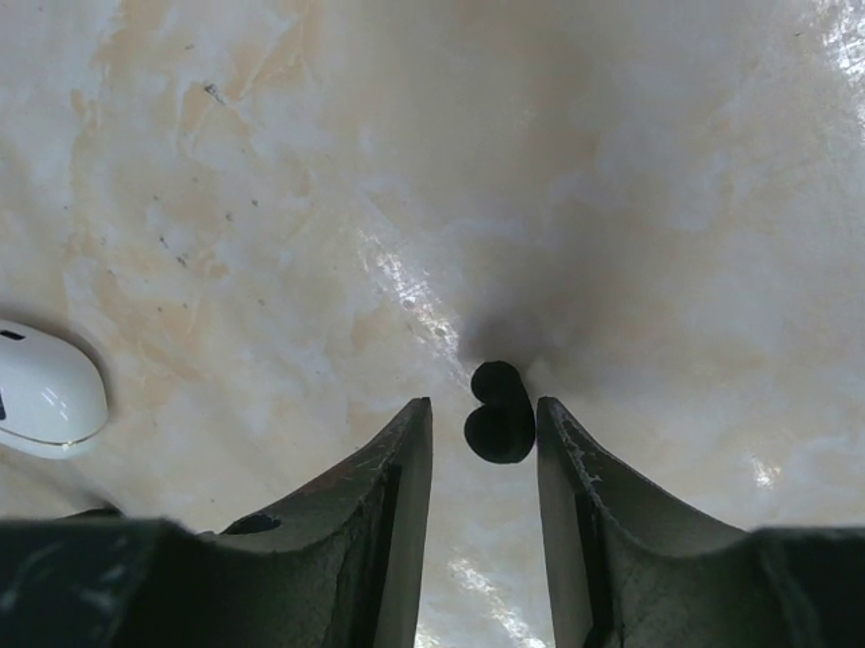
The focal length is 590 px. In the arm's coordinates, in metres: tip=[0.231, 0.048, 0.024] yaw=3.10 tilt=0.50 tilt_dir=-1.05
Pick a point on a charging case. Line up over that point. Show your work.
Charging case: at (20, 381)
Spot straight below the gripper: (485, 408)
Offset right in the picture ≈ -0.149 m
Offset up in the picture ≈ -0.011 m, ignoring height (the point only appears above the landing spot because of the viewpoint)
Picture right, in the arm's axes = (cos(yaw), sin(yaw)) = (cos(3.10), sin(3.10)) = (-0.999, 0.042)
Picture up, in the arm's axes = (-sin(yaw), cos(yaw)) = (-0.042, -0.999)
Move = offset right × picture right + offset up × picture up = -0.149 × (-0.999, 0.042) + (-0.011) × (-0.042, -0.999) = (0.149, 0.005) m
Goal = tip + move = (0.231, 0.048) + (0.149, 0.005) = (0.380, 0.053) m
Length of the move = √(0.149² + 0.005²) = 0.149 m
Already lined up (within 0.02 m)? 0.149 ≥ 0.02, so no
